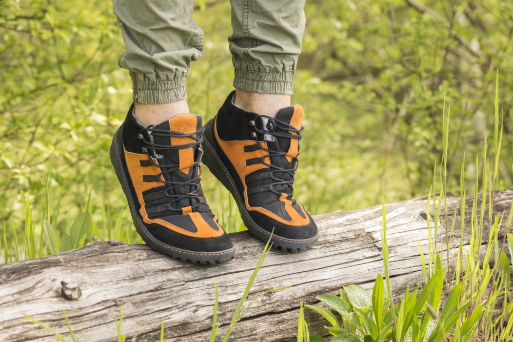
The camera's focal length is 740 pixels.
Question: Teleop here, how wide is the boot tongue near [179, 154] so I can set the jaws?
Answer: 6.6 cm

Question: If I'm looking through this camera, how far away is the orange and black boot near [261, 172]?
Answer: 116.9 cm

